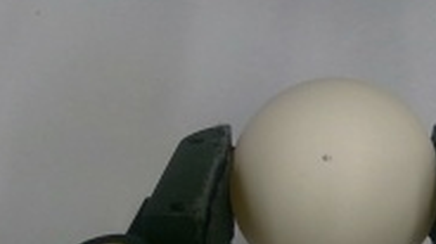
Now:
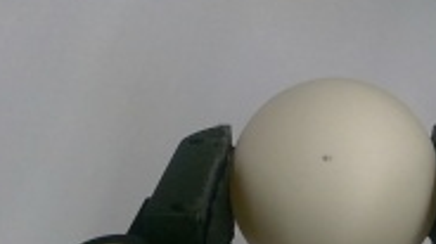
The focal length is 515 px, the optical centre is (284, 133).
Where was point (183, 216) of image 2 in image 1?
on the gripper
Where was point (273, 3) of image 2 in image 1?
[69, 125]
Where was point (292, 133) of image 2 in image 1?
moved
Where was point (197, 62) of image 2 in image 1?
out of view
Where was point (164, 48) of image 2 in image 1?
out of view
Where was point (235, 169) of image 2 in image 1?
on the gripper
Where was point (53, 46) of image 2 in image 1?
out of view
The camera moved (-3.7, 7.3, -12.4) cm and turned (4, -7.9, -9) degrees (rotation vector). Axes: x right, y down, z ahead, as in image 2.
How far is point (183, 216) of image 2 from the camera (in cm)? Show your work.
Match in image 1: it moves with the camera, so can't triangulate
Estimated depth ≈ 6.3 cm
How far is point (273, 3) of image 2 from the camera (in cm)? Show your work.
Match in image 1: (69, 125)
Lens distortion: small
With the camera's turn undone = (69, 125) rotated by (-4, 7.9, 9) degrees = (149, 134)
Shift in y = 134 − 3 = 131 px
Pixels from centre = 134 − 133 = 1 px
Depth = (focal length × move down − pixels from centre × move ahead) ÷ shift = (515 × 7.3 − 1 × (-12.4)) ÷ 131 = (3759.5 − (-12.4)) ÷ 131 = 3771.9 ÷ 131 = 28.8 cm
